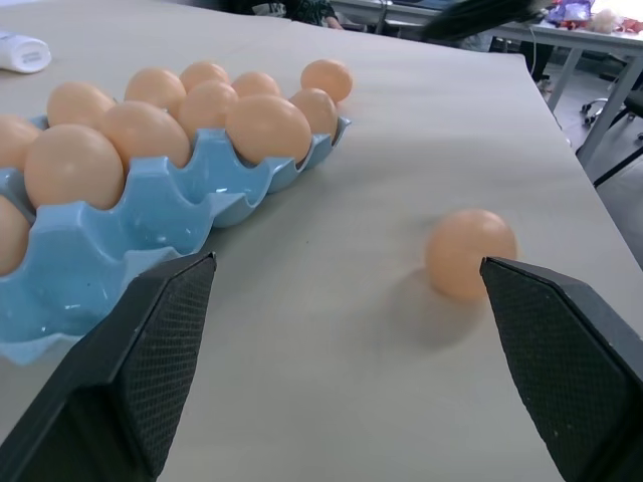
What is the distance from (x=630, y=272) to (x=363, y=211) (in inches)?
5.68

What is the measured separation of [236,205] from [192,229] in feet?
0.072

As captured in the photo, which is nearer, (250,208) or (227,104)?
(250,208)

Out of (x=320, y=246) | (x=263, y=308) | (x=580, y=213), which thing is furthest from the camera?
(x=580, y=213)

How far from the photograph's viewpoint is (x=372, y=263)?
19.4 centimetres

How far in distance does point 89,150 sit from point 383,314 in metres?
0.144

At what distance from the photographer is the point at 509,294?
0.295ft

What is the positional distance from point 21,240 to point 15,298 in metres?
0.022

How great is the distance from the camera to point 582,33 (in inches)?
42.96

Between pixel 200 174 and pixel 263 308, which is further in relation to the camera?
pixel 200 174

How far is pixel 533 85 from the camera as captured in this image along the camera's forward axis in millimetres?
500

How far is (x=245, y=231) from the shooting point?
20.9 cm

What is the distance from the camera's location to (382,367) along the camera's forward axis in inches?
5.74

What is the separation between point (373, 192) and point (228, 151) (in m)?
0.093

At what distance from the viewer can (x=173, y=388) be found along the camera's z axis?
7.4cm

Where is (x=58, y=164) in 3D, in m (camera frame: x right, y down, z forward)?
(-0.108, -0.033, 0.162)

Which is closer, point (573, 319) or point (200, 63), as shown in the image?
point (573, 319)

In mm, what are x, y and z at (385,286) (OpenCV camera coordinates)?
(29, 20, 182)

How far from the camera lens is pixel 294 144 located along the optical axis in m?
0.217

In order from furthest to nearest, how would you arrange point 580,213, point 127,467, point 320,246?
point 580,213
point 320,246
point 127,467

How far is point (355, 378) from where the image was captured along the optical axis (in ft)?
0.462

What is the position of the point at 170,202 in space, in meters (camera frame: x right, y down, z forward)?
(-0.068, -0.018, 0.178)

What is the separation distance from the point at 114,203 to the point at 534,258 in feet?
0.682
